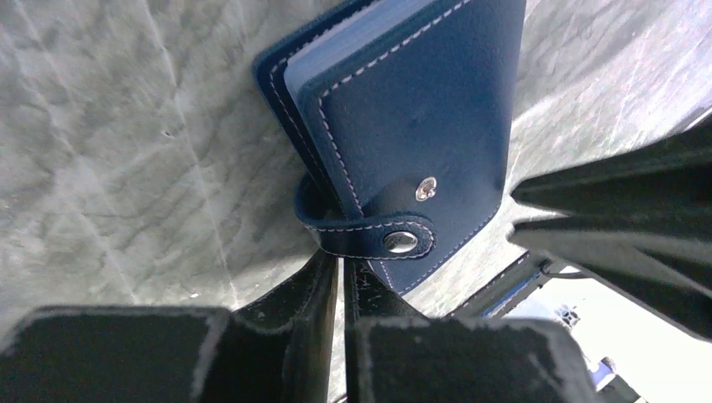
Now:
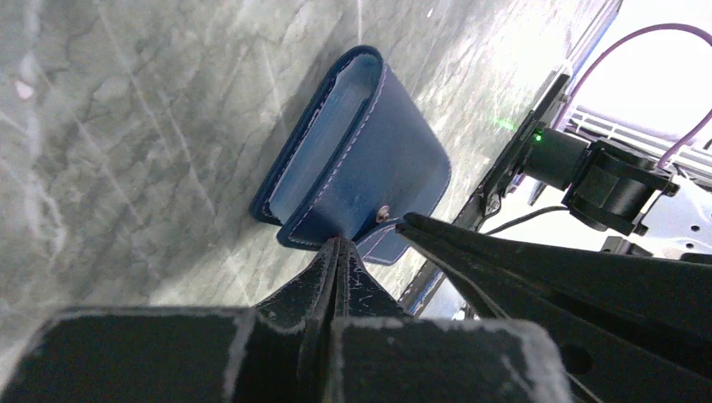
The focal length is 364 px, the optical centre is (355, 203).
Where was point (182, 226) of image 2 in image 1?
[117, 79]
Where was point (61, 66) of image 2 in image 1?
out of view
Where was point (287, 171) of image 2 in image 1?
[300, 58]
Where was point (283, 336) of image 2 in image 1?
on the gripper
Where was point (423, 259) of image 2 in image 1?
[475, 288]
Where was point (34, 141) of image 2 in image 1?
out of view
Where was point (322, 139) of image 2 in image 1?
[362, 20]
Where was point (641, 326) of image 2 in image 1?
out of view
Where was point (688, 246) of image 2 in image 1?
out of view
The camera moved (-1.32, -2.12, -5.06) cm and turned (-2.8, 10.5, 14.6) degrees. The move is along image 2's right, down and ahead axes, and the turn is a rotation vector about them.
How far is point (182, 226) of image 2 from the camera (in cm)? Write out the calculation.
In image 1: (117, 79)
Lens distortion: small
Corrected for the turn = (117, 79) rotated by (2.8, -10.5, -14.6) degrees = (-30, 122)
Disparity in x = -30 - 182 = -212 px
Pixels from centre = -30 - 355 = -385 px
Depth = (focal length × move right - pixels from centre × move ahead) / disparity = (364 × (-1.32) - (-385) × (-5.06)) / (-212) = (-480.48 - 1948.1) / (-212) = -2428.58 / (-212) = 11.5 cm
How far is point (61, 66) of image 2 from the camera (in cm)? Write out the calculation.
In image 1: out of view, so can't triangulate
Depth by eye ≈ 7.1 cm
